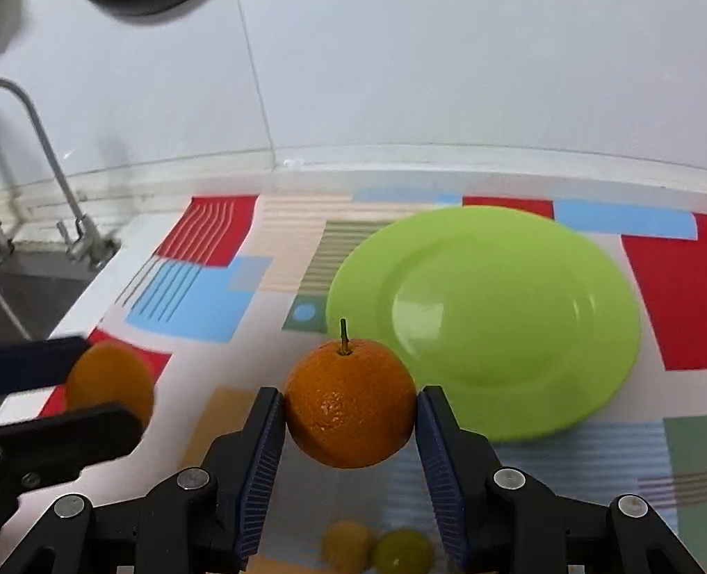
the spot at column 215, row 525 depth from viewpoint (millimetres):
64
camera depth of the spot at column 391, row 521 (millimetres):
196
viewer distance to the spot at column 445, row 99 (millimetres):
343
